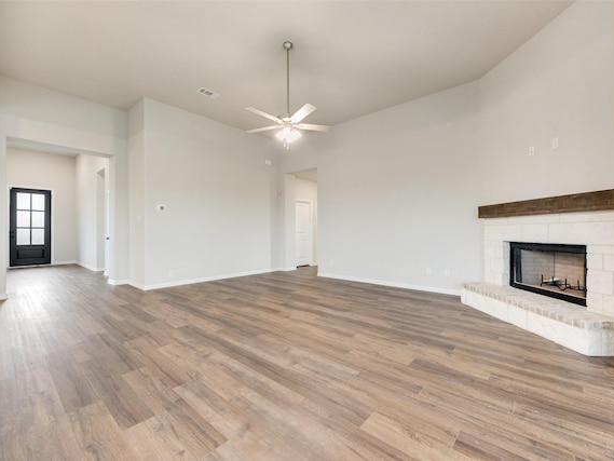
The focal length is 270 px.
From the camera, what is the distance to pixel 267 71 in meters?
4.04

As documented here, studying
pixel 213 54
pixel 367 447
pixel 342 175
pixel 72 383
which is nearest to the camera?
pixel 367 447

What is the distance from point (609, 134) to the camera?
2.55 meters

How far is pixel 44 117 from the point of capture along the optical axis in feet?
15.1

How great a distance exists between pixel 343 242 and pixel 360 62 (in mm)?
3439

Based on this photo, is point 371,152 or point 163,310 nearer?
point 163,310

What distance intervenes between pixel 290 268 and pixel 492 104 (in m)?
5.57

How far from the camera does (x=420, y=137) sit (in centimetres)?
487

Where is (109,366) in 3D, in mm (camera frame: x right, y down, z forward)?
(-1628, 1121, 2236)

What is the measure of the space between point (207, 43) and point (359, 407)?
4.20m

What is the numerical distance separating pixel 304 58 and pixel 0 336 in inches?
190

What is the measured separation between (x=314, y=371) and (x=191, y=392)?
904 mm

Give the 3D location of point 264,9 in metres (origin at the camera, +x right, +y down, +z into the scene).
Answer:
(-0.45, -2.36, 2.88)

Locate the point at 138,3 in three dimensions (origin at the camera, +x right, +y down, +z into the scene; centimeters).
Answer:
(-176, -237, 284)

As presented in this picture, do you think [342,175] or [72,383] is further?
[342,175]

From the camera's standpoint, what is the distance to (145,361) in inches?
91.7

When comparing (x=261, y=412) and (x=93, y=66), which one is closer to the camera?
(x=261, y=412)

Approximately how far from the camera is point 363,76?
4.16 meters

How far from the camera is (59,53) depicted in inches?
145

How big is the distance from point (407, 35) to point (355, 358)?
3681mm

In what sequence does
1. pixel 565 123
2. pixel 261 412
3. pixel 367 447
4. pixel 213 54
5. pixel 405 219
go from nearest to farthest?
1. pixel 367 447
2. pixel 261 412
3. pixel 565 123
4. pixel 213 54
5. pixel 405 219

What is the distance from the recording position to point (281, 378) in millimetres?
2062

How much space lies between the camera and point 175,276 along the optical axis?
17.6 feet
